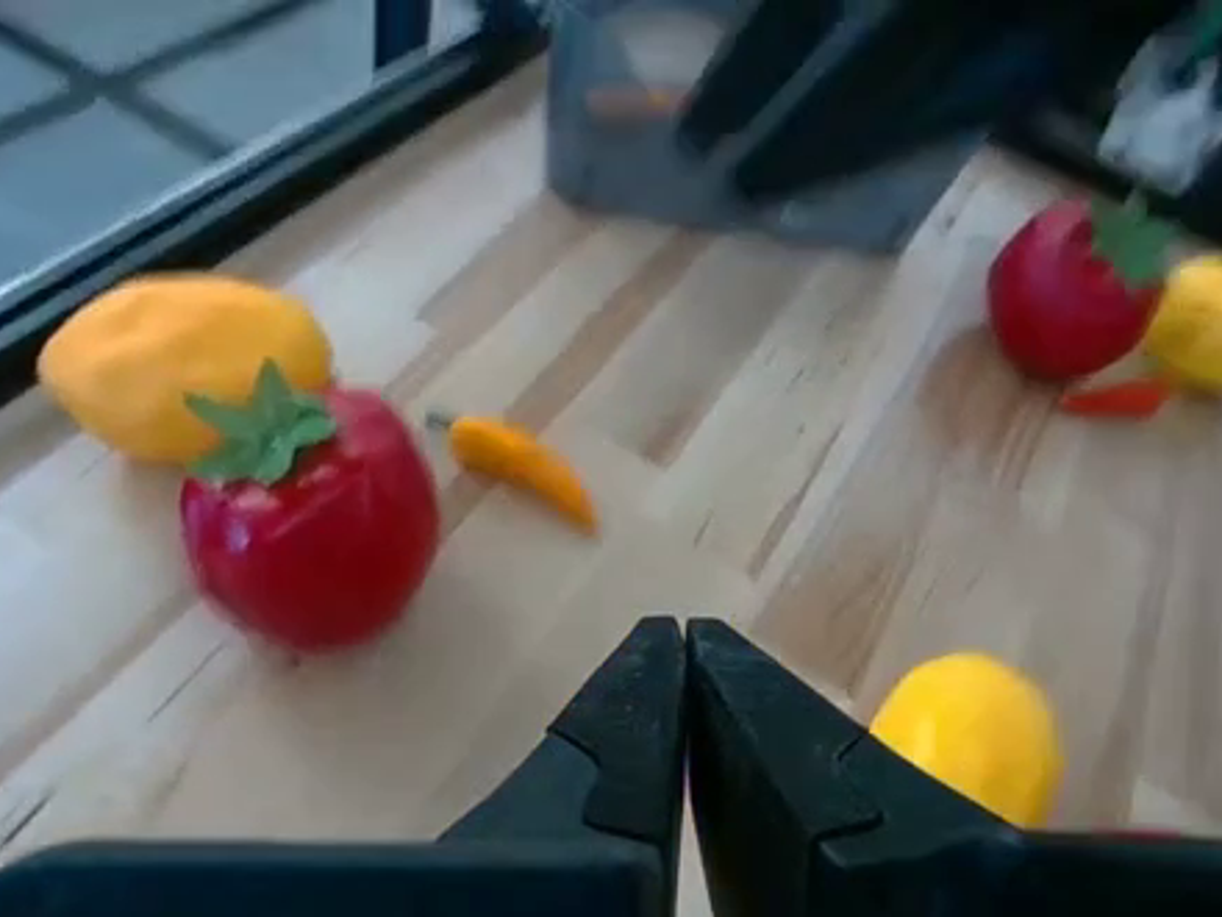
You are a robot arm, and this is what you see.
Query: The red fruit @ 309,529 — how wide is it in reality, in centimetres?
Result: about 6.2cm
Query: Of the two, the red fruit @ 309,529 and the yellow fruit @ 173,337, which is closest to the camera?
Result: the red fruit
Query: Distance of the orange pepper @ 501,454 from the lens, in centimetres?
Result: about 29.5cm
